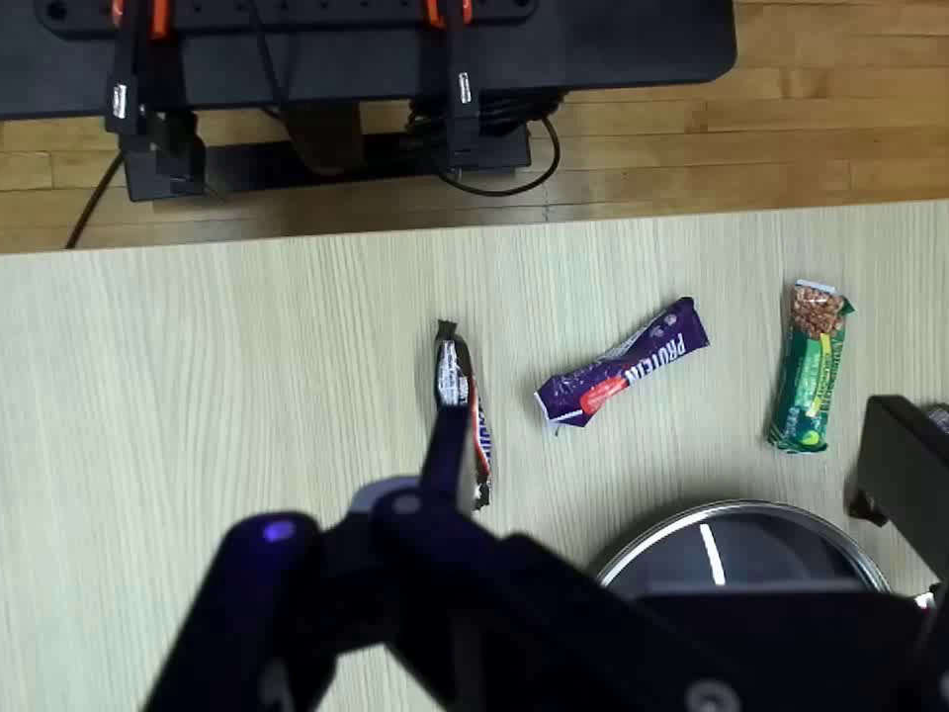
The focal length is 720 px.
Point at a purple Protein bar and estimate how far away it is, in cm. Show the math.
Location: (571, 397)
Opposite edges: (544, 416), (700, 320)
Size in pixels = sqrt((700 - 544)^2 + (416 - 320)^2) = 183 px
Real size ≈ 14.1 cm
Depth = focal length * real size / size in pixels = 720 * 14.1 / 183 = 55.5 cm
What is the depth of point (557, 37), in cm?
52.9
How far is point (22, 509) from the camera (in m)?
0.47
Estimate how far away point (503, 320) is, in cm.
53.4
